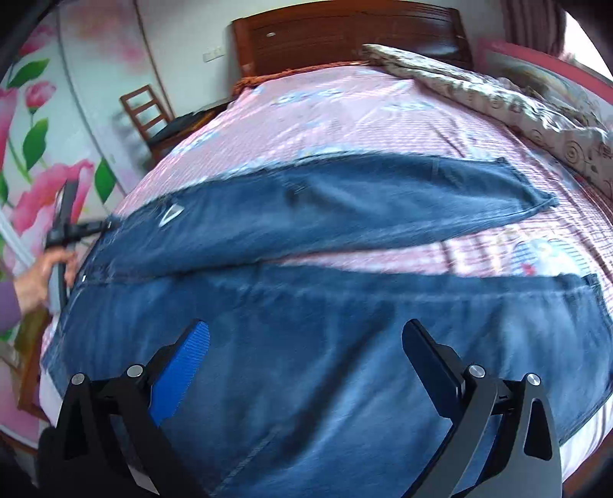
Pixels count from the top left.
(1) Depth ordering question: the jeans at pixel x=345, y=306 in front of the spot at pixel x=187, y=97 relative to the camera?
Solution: yes
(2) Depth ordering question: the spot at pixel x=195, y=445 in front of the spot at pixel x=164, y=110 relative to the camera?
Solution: yes
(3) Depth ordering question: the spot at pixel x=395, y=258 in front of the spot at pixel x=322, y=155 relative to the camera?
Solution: yes
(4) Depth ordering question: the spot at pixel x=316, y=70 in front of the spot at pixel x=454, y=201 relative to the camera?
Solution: no
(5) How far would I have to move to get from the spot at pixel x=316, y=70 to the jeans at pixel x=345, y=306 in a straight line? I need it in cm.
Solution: approximately 133.3 cm
